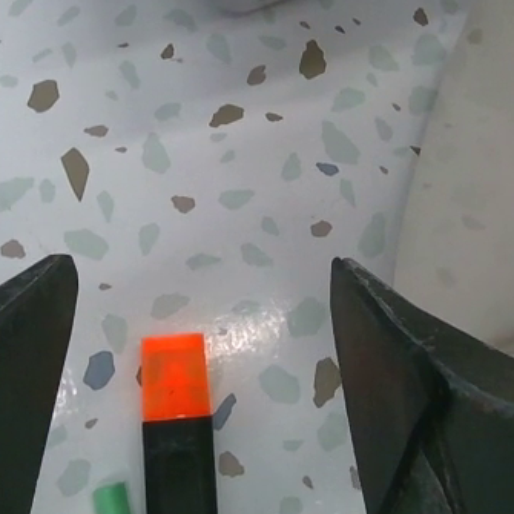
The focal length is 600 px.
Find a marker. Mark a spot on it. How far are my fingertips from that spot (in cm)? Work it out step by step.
Where the fingertips would meet: pixel (202, 272), depth ≈ 14.8 cm
Marker: pixel (180, 453), depth ≈ 22.3 cm
Forward = object depth − fingertip depth = 22.3 − 14.8 = 7.5 cm
Right of the fingertips ≈ -1.3 cm
Down from the fingertips ≈ 8.1 cm
Total distance = √(forward² + right² + down²) = √(7.5² + (-1.3)² + 8.1²) = 11.1 cm
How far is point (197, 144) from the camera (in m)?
0.29
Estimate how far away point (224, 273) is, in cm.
27.0
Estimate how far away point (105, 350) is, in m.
0.25
